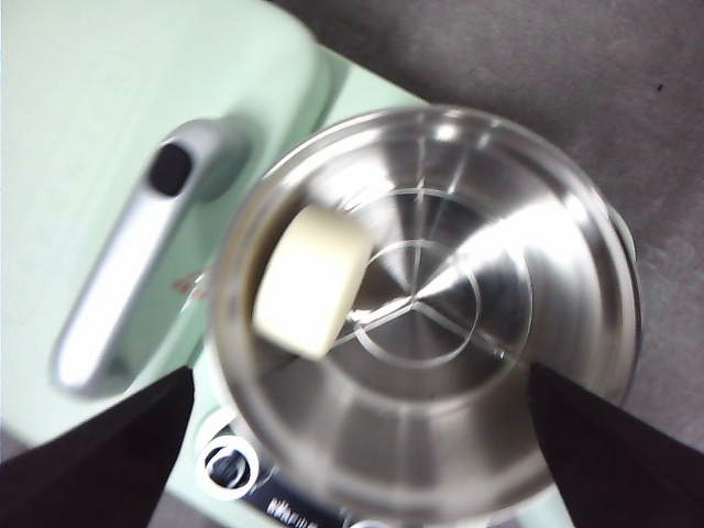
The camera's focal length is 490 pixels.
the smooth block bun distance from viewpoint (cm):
19.0
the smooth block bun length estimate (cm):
6.0
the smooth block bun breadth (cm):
3.7
